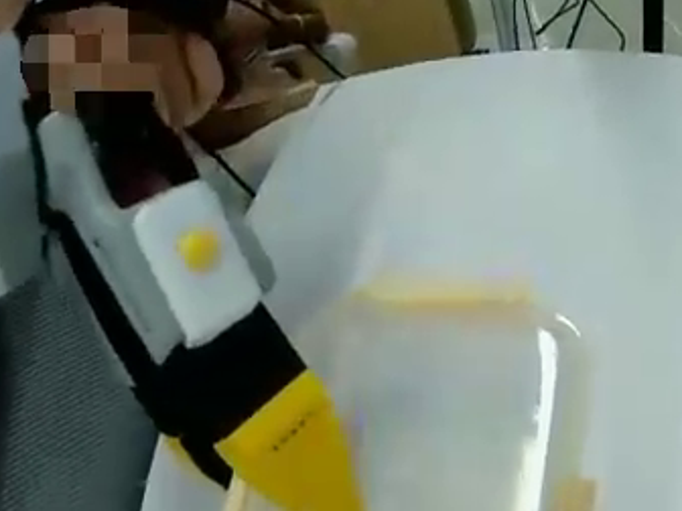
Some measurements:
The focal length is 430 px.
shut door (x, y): not visible
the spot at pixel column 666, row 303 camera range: 0.178 meters
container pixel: column 433, row 483
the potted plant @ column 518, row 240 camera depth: not found
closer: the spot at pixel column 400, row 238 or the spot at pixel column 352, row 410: the spot at pixel column 352, row 410
